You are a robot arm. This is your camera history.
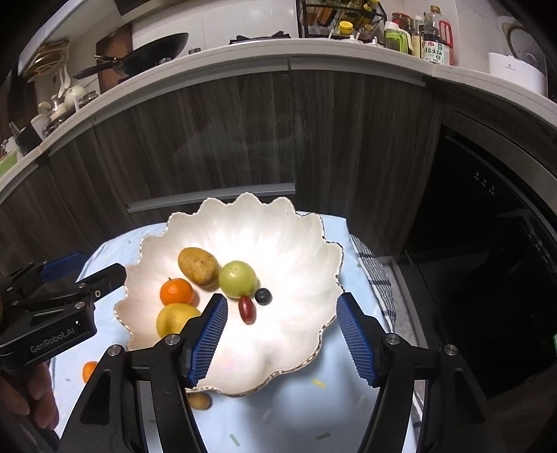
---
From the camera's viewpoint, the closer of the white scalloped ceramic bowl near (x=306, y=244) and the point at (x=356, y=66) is the white scalloped ceramic bowl near (x=306, y=244).
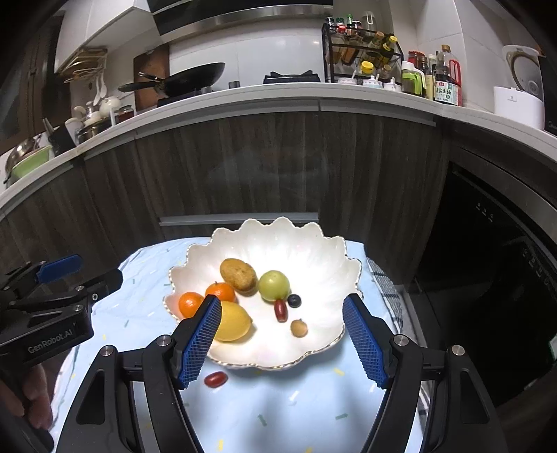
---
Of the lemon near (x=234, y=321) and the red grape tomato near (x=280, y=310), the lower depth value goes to the lemon.
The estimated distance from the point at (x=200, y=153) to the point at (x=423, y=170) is 67.6 cm.
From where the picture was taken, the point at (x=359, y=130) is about 49.3 cm away.
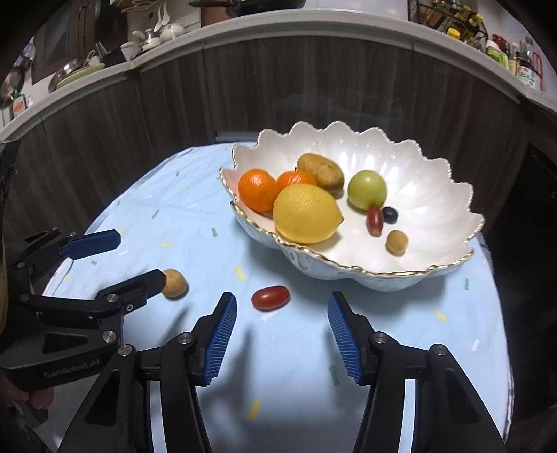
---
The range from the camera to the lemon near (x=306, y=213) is 17.5 cm.
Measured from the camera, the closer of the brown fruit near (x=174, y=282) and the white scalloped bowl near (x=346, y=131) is the brown fruit.
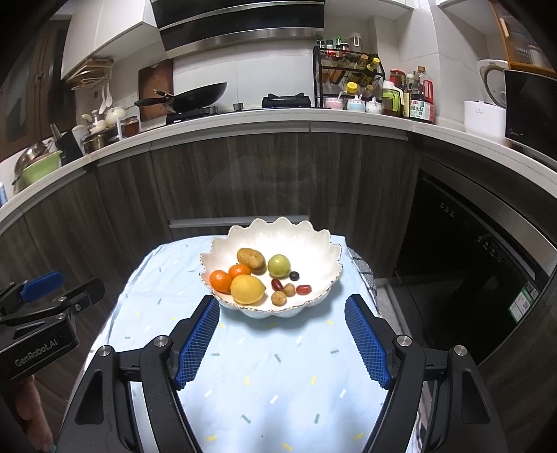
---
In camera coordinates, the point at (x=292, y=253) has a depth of 50.7 cm.
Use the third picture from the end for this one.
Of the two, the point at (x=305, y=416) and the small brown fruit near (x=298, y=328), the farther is the small brown fruit near (x=298, y=328).
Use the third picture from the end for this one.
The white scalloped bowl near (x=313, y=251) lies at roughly 37.0 cm from the camera.
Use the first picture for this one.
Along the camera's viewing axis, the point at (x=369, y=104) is 41.3 cm out.
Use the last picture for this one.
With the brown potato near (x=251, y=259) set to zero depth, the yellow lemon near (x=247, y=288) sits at -8.7 cm.
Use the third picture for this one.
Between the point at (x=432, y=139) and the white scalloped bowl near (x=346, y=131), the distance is 33.7 cm.
